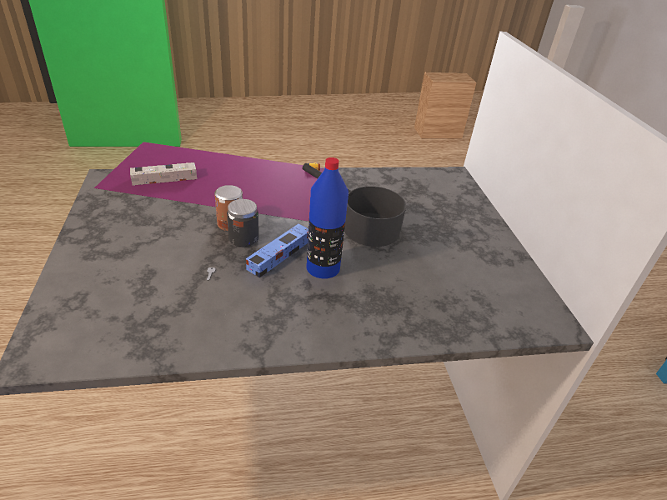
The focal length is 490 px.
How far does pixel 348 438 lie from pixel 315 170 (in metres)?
0.960

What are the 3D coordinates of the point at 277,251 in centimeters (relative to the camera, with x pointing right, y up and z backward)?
(-14.4, -0.3, -125.8)

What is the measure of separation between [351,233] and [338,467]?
83.2 centimetres

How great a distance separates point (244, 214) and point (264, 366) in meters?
0.417

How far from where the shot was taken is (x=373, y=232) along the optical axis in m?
1.336

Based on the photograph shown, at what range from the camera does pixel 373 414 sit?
1833 millimetres

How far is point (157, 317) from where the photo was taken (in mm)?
1100

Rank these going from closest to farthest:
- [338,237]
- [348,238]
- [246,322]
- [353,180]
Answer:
[246,322] < [338,237] < [348,238] < [353,180]

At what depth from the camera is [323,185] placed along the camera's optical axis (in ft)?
3.614

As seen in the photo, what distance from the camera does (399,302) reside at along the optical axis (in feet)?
3.940

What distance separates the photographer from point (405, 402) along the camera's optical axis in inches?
74.28

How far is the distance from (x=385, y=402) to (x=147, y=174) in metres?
1.181

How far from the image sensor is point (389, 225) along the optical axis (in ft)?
4.367

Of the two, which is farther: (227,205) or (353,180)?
(353,180)

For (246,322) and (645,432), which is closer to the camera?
(246,322)

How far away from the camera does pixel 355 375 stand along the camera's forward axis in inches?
77.45

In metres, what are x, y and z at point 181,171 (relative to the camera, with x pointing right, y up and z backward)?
(-0.477, 0.247, -1.541)

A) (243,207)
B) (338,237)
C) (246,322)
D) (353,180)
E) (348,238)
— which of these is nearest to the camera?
(246,322)

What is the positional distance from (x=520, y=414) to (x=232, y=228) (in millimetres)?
1007

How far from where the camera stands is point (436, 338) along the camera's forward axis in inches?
43.92

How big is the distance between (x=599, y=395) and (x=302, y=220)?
145.1 centimetres

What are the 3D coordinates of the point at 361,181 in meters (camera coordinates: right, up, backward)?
(0.094, 0.230, -1.648)

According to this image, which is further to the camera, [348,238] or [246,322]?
[348,238]
